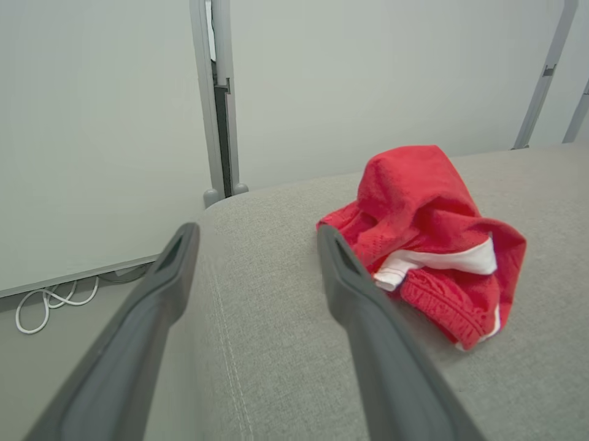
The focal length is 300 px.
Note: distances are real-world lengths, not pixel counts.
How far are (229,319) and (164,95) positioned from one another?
1.713 ft

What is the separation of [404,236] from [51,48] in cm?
65.9

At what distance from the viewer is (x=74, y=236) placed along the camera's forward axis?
2.150 feet

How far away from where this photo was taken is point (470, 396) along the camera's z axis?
0.218 m

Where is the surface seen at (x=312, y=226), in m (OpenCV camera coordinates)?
(0.022, 0.008, 0.388)

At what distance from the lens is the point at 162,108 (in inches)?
24.03

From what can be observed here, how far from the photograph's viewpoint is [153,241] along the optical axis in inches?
29.66

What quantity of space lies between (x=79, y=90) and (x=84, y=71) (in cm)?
3.6

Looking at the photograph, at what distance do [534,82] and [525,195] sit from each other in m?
0.874

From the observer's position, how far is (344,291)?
82mm

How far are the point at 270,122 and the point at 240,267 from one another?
0.494 m

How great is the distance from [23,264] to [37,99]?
39.4 centimetres

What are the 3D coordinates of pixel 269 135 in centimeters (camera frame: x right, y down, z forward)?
(-6.6, -21.6, 75.0)

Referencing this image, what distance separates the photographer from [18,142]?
518 millimetres

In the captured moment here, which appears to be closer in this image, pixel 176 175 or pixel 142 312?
pixel 142 312

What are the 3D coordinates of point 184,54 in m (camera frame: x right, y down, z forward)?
(-0.225, -0.340, 0.582)

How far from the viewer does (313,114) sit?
0.774m

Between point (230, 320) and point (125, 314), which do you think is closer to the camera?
point (125, 314)

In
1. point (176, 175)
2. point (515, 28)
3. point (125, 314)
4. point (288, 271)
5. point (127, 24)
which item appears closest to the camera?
point (125, 314)

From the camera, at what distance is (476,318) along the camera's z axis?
0.219m

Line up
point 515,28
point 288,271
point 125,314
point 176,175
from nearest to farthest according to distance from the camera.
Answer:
point 125,314 → point 288,271 → point 176,175 → point 515,28

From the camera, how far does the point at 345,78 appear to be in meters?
0.759

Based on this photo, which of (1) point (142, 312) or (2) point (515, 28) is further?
(2) point (515, 28)
